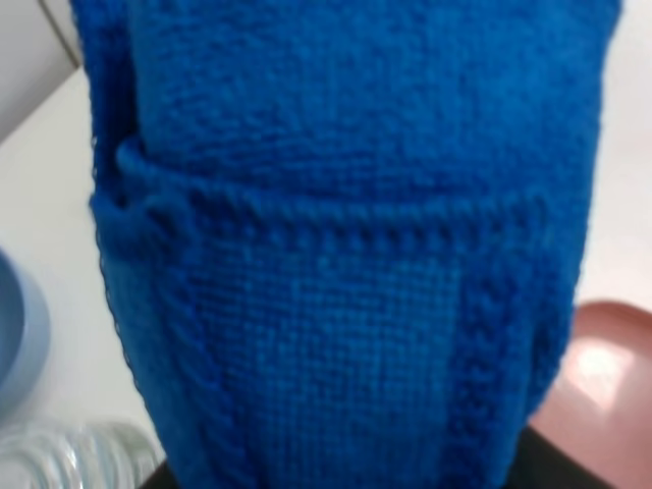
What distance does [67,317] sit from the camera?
1.246 feet

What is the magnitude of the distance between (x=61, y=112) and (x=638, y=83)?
15.81 inches

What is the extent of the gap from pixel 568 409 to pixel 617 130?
19.2cm

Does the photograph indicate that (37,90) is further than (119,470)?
Yes

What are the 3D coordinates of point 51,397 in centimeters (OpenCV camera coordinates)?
(-15.8, 9.0, 36.2)

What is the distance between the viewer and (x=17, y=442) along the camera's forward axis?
341 mm

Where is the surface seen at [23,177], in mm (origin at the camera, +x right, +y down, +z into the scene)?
(-197, -42, 412)

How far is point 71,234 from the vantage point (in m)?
0.399

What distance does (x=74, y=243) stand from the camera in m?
0.396

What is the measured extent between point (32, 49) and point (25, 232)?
0.170 metres

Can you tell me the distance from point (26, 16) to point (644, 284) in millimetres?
469

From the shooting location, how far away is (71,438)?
1.130 feet

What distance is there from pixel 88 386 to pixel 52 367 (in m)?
0.025

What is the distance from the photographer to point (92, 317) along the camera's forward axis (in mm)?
380

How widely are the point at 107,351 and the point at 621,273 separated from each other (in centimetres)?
32.0

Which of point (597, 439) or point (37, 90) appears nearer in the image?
point (597, 439)

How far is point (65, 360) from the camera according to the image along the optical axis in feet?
1.217

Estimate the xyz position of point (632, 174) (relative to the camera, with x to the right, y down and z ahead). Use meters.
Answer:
(0.204, -0.044, 0.415)

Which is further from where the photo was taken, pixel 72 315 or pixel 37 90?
pixel 37 90

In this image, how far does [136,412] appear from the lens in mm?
363

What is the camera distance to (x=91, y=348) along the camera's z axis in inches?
14.71
